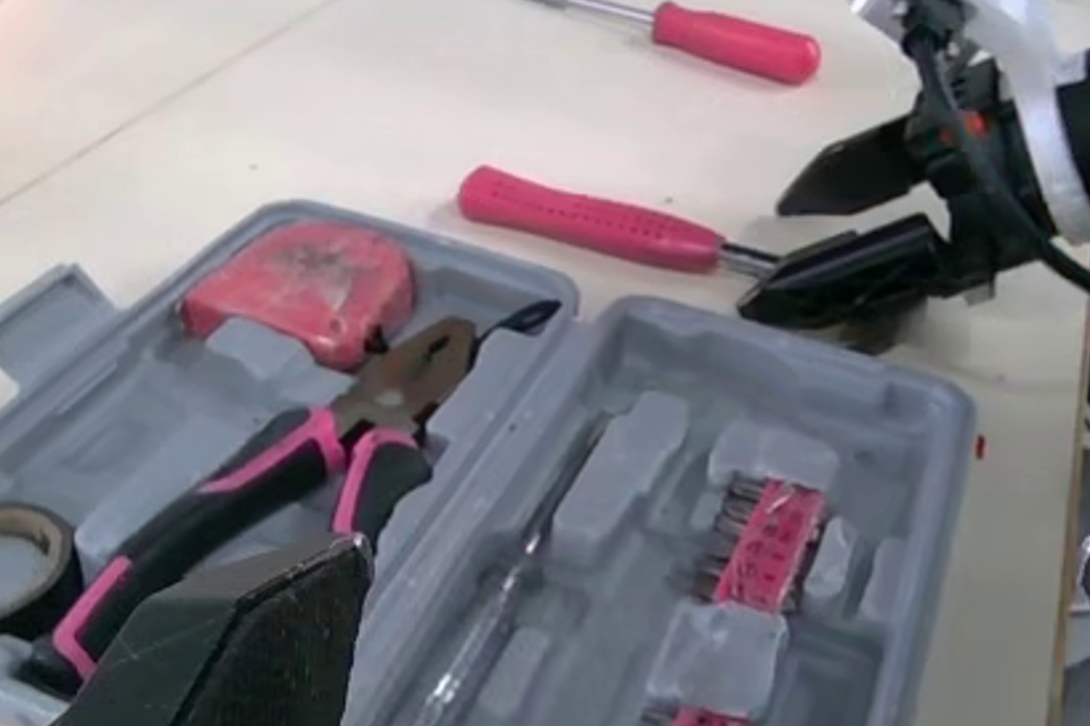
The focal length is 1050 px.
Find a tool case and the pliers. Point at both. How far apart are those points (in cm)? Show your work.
Tool case: at (703, 405), depth ≈ 31.6 cm
Pliers: at (354, 440), depth ≈ 29.2 cm
Gap across the image ≈ 10.0 cm
Depth gap = 31.6 − 29.2 = 2.4 cm
Distance = √(gap across the image² + depth gap²) = √(10.0² + 2.4²) = 10.3 cm
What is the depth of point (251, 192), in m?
0.39
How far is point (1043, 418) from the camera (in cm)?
34.7
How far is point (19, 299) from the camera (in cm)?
28.6
